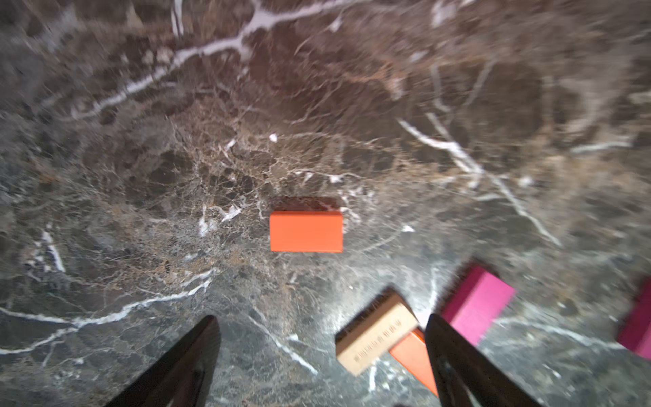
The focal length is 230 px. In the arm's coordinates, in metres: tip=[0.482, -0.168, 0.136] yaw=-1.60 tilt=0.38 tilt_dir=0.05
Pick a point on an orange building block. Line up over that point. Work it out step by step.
Orange building block: at (301, 231)
Where the gripper would land: (323, 252)
Offset right in the picture ≈ -0.017 m
Offset up in the picture ≈ 0.016 m
Picture right, in the arm's axes = (cos(yaw), sin(yaw)) = (cos(-1.60), sin(-1.60)) = (-0.029, -1.000)
Picture up, in the arm's axes = (-sin(yaw), cos(yaw)) = (1.000, -0.029)
Move = offset right × picture right + offset up × picture up = -0.017 × (-0.029, -1.000) + 0.016 × (1.000, -0.029) = (0.016, 0.017) m
Target = tip + move = (0.482, -0.168) + (0.016, 0.017) = (0.498, -0.151) m
Length of the move = √(0.016² + 0.017²) = 0.023 m
Lined up already (within 0.02 m)? 0.023 ≥ 0.02, so no
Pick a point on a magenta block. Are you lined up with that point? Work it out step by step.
Magenta block: at (485, 294)
Where the gripper would land: (323, 252)
Offset right in the picture ≈ 0.133 m
Offset up in the picture ≈ -0.033 m
Picture right, in the arm's axes = (cos(yaw), sin(yaw)) = (cos(-1.60), sin(-1.60)) = (-0.029, -1.000)
Picture up, in the arm's axes = (-sin(yaw), cos(yaw)) = (1.000, -0.029)
Move = offset right × picture right + offset up × picture up = 0.133 × (-0.029, -1.000) + (-0.033) × (1.000, -0.029) = (-0.037, -0.132) m
Target = tip + move = (0.482, -0.168) + (-0.037, -0.132) = (0.445, -0.300) m
Length of the move = √((-0.037)² + (-0.132)²) = 0.137 m
Lined up (within 0.02 m)? 0.137 ≥ 0.02, so no
